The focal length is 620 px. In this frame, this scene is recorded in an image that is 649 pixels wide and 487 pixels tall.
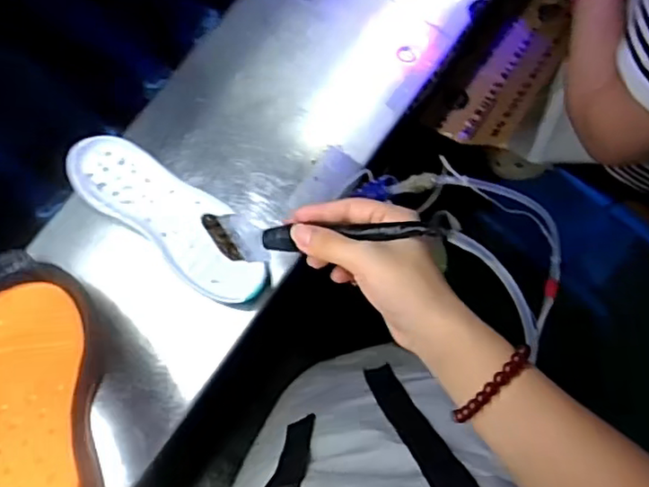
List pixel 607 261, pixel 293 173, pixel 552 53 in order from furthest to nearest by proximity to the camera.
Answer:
pixel 607 261 > pixel 552 53 > pixel 293 173

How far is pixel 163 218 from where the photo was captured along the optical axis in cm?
63.9

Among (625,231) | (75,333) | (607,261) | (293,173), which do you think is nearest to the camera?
(75,333)

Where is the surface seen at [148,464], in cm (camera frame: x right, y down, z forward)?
(-17.2, 21.5, 61.5)

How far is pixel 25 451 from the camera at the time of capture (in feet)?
1.535

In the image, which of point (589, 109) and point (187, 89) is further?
point (187, 89)

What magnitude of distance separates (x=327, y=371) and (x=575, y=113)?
42.1 cm

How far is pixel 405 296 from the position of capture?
36.2 centimetres

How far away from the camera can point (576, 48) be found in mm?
661

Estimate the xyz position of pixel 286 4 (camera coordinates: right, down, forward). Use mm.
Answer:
(-43, -274, 703)

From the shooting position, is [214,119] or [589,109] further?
[214,119]

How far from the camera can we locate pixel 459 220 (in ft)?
2.350

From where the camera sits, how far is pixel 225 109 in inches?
27.39

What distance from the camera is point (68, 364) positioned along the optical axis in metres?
0.518

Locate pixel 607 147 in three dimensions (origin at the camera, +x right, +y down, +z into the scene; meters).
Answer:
(0.286, -0.097, 0.614)

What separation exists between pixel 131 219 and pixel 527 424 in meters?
0.447

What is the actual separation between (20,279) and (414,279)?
403 millimetres

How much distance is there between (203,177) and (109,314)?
171 millimetres

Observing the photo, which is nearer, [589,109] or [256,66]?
[589,109]

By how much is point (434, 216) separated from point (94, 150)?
38.5 cm

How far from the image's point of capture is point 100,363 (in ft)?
1.672

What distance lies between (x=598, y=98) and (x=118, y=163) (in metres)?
0.485

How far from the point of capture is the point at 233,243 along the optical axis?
0.433 m
